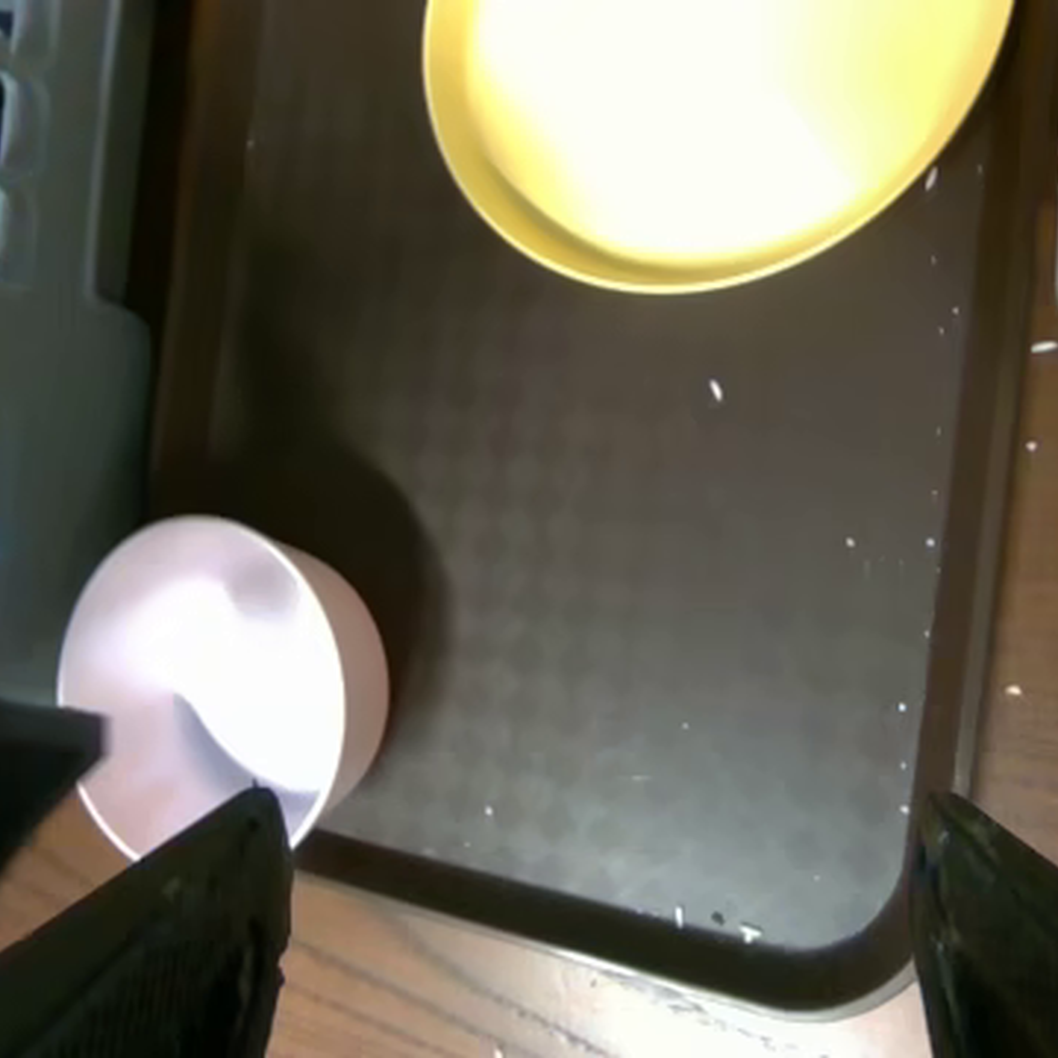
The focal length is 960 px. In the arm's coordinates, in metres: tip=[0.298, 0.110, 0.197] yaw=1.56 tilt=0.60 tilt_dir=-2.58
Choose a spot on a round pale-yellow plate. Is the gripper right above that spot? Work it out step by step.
Round pale-yellow plate: pixel (686, 136)
Spot straight below the gripper: (829, 687)
Error right in the image ~ -0.043 m
Error up in the image ~ 0.175 m
Image right, in the arm's axes = (cos(yaw), sin(yaw)) = (cos(1.56), sin(1.56)) = (0.011, 1.000)
Image up, in the arm's axes = (-sin(yaw), cos(yaw)) = (-1.000, 0.011)
Move = error right * image right + error up * image up = -0.043 * (0.011, 1.000) + 0.175 * (-1.000, 0.011) = (-0.175, -0.041) m
Target = tip + move = (0.298, 0.110) + (-0.175, -0.041) = (0.123, 0.069) m
Distance to move = sqrt((-0.175)**2 + (-0.041)**2) = 0.180 m
Lined up (within 0.02 m)? 0.180 >= 0.02, so no
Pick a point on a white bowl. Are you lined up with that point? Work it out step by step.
White bowl: pixel (221, 650)
Spot straight below the gripper: (829, 687)
Error right in the image ~ -0.222 m
Error up in the image ~ 0.004 m
Image right, in the arm's axes = (cos(yaw), sin(yaw)) = (cos(1.56), sin(1.56)) = (0.011, 1.000)
Image up, in the arm's axes = (-sin(yaw), cos(yaw)) = (-1.000, 0.011)
Move = error right * image right + error up * image up = -0.222 * (0.011, 1.000) + 0.004 * (-1.000, 0.011) = (-0.006, -0.222) m
Target = tip + move = (0.298, 0.110) + (-0.006, -0.222) = (0.292, -0.112) m
Distance to move = sqrt((-0.006)**2 + (-0.222)**2) = 0.222 m
Lined up (within 0.02 m)? 0.222 >= 0.02, so no
